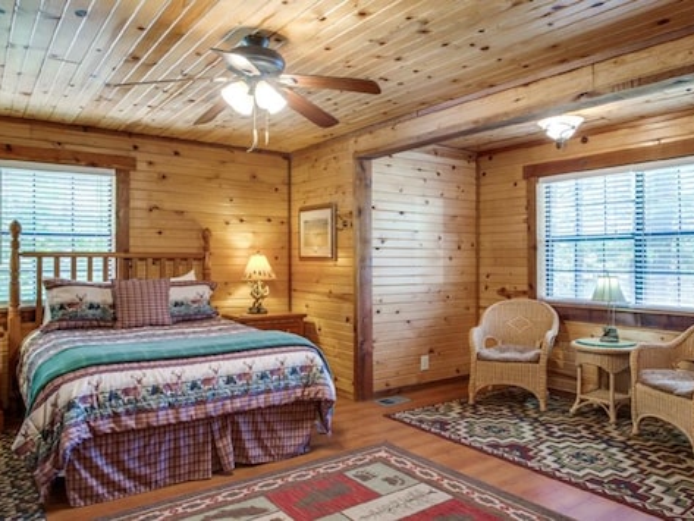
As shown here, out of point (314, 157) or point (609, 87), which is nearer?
point (609, 87)

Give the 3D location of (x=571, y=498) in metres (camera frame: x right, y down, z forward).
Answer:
(1.17, 1.24, 2.77)

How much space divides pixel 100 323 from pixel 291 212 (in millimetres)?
2280

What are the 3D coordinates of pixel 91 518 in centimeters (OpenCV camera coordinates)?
(-123, 125, 276)

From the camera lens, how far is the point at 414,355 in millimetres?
5258

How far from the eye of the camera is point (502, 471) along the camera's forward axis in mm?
3149

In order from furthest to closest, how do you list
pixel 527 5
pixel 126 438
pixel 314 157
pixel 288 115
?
pixel 314 157
pixel 288 115
pixel 126 438
pixel 527 5

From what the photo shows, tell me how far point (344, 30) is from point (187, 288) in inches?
107

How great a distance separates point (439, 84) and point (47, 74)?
2.48 m

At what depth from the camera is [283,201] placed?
19.3 feet

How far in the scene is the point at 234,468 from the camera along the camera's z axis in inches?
130

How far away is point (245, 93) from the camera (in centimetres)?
289

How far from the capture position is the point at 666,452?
3330mm

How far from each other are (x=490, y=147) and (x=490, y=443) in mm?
3063

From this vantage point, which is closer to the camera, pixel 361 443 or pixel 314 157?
pixel 361 443

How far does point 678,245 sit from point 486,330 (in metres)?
1.76

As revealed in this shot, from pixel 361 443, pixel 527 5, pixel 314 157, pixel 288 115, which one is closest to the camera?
pixel 527 5

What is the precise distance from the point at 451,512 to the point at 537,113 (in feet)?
7.66

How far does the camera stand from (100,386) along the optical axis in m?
2.92

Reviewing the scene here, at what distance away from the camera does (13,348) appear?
4.41m

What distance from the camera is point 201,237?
539 centimetres

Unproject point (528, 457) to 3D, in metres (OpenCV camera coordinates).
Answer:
(1.14, 1.23, 3.36)
